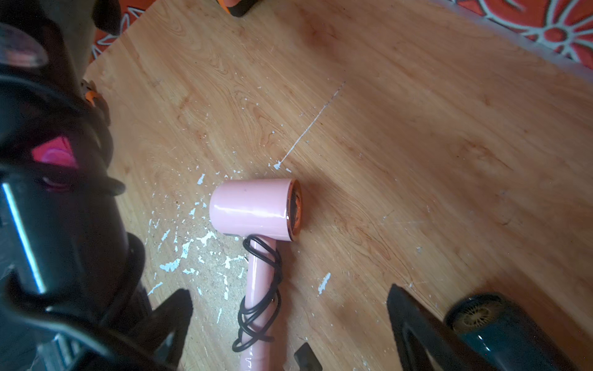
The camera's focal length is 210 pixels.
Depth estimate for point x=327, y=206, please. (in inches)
Close to 11.9 inches.
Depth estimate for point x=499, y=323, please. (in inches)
Close to 7.1 inches.
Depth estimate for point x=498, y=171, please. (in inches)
Close to 10.3 inches.
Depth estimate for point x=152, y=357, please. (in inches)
Close to 2.7 inches.
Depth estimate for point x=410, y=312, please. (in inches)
Close to 3.1 inches.
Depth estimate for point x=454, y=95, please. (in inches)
Close to 11.7 inches.
